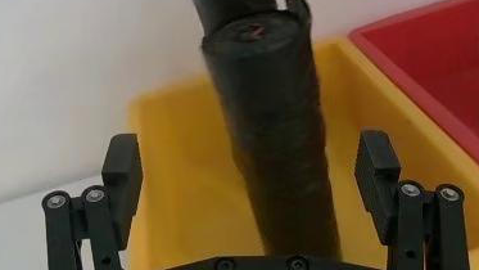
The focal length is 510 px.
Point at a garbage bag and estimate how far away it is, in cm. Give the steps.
Pixel: (274, 133)
Edges: (229, 134), (323, 122)
Span in the image = sqrt((323 - 229)^2 + (134 - 122)^2) = 95 px
True span ≈ 4.3 cm
Distance = focal length * true span / span in the image = 510 * 4.3 / 95 = 23.1 cm
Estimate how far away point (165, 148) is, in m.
0.411
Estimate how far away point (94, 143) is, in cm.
45.8
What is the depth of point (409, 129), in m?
0.309
